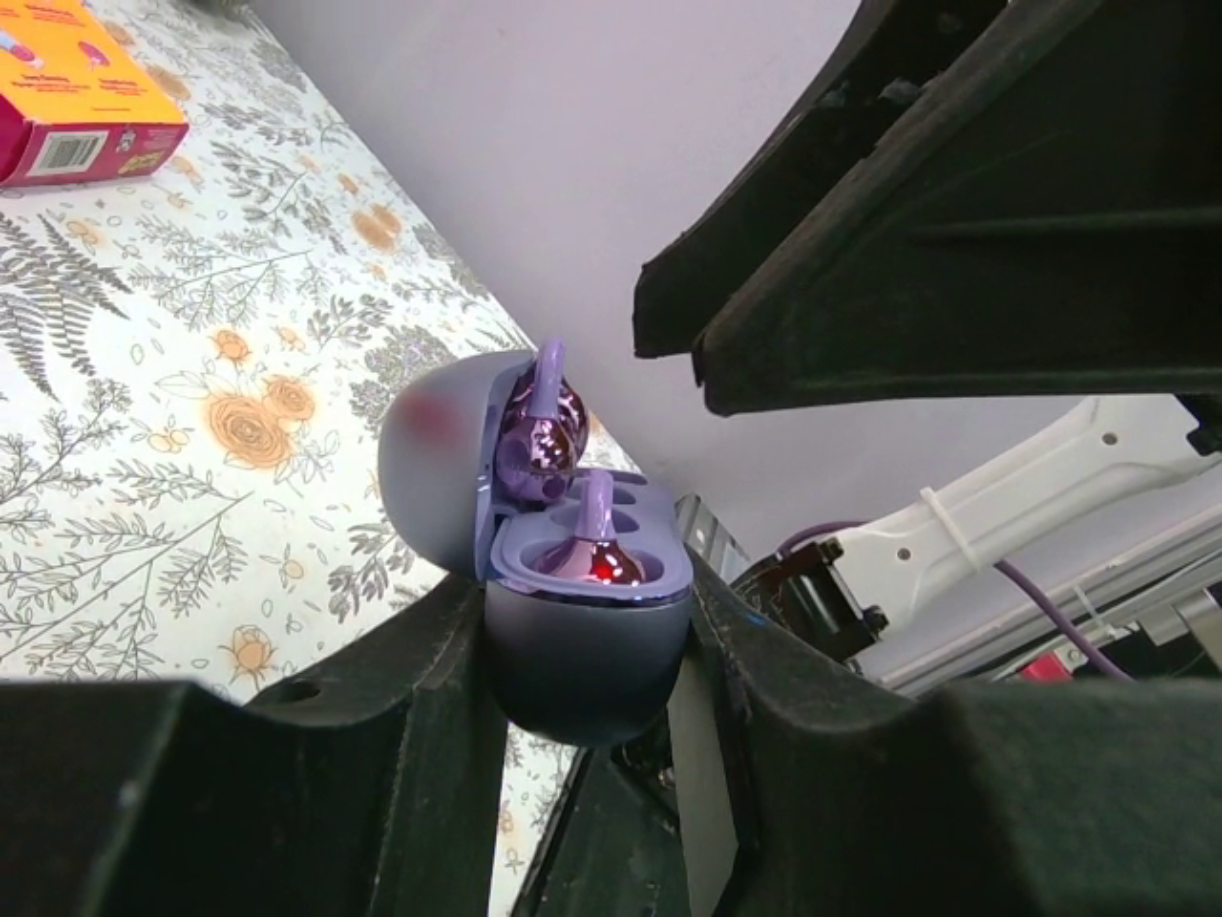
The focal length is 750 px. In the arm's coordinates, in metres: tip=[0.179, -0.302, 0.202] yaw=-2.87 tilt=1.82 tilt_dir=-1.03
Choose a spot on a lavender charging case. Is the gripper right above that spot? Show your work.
Lavender charging case: at (583, 658)
Where the gripper would land: (130, 912)
Gap right in the picture: about -0.019 m (measured in the arm's xy plane; from this camera angle, the point appears right of the landing spot)
Gap up in the picture: about -0.056 m (measured in the arm's xy plane; from this camera angle, the point appears above the landing spot)
Picture right, in the arm's axes = (cos(yaw), sin(yaw)) = (cos(-2.87), sin(-2.87)) = (-0.963, -0.268)
Picture up, in the arm's axes = (-sin(yaw), cos(yaw)) = (0.268, -0.963)
Move = gap right * picture right + gap up * picture up = -0.019 * (-0.963, -0.268) + (-0.056) * (0.268, -0.963) = (0.003, 0.059) m
Target = tip + move = (0.179, -0.302) + (0.003, 0.059) = (0.182, -0.243) m
Length of the move = sqrt(0.003^2 + 0.059^2) = 0.059 m
Lined up (within 0.02 m)? 0.059 >= 0.02, so no
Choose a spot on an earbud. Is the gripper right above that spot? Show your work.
Earbud: at (587, 554)
Where the gripper would land: (130, 912)
Gap right in the picture: about -0.024 m (measured in the arm's xy plane; from this camera angle, the point appears right of the landing spot)
Gap up in the picture: about -0.046 m (measured in the arm's xy plane; from this camera angle, the point appears above the landing spot)
Picture right, in the arm's axes = (cos(yaw), sin(yaw)) = (cos(-2.87), sin(-2.87)) = (-0.963, -0.268)
Picture up, in the arm's axes = (-sin(yaw), cos(yaw)) = (0.268, -0.963)
Move = gap right * picture right + gap up * picture up = -0.024 * (-0.963, -0.268) + (-0.046) * (0.268, -0.963) = (0.011, 0.051) m
Target = tip + move = (0.179, -0.302) + (0.011, 0.051) = (0.190, -0.251) m
Length of the move = sqrt(0.011^2 + 0.051^2) = 0.052 m
Lined up (within 0.02 m)? 0.052 >= 0.02, so no
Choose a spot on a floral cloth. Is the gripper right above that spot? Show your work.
Floral cloth: at (218, 319)
Where the gripper would land: (130, 912)
Gap right in the picture: about -0.111 m (measured in the arm's xy plane; from this camera angle, the point appears right of the landing spot)
Gap up in the picture: about 0.253 m
Picture right, in the arm's axes = (cos(yaw), sin(yaw)) = (cos(-2.87), sin(-2.87)) = (-0.963, -0.268)
Picture up, in the arm's axes = (-sin(yaw), cos(yaw)) = (0.268, -0.963)
Move = gap right * picture right + gap up * picture up = -0.111 * (-0.963, -0.268) + 0.253 * (0.268, -0.963) = (0.175, -0.214) m
Target = tip + move = (0.179, -0.302) + (0.175, -0.214) = (0.354, -0.516) m
Length of the move = sqrt(0.175^2 + (-0.214)^2) = 0.276 m
Lined up (within 0.02 m)? 0.276 >= 0.02, so no
